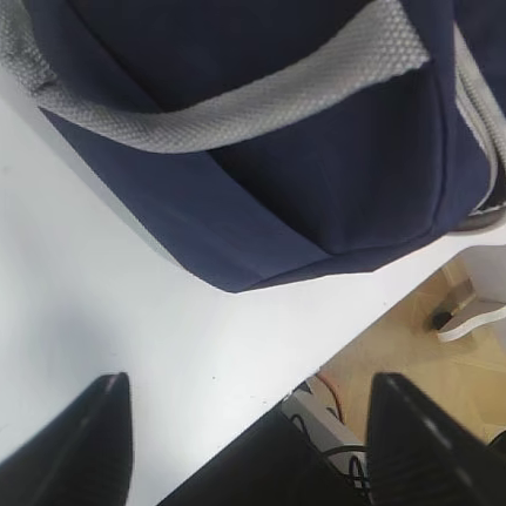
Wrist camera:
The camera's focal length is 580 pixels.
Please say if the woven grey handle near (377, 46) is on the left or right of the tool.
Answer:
right
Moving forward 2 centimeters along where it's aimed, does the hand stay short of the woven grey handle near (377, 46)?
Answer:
Yes
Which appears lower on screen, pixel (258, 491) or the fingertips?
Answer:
Pixel (258, 491)
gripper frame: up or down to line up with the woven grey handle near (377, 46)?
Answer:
Up
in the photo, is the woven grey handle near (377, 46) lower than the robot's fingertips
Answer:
No
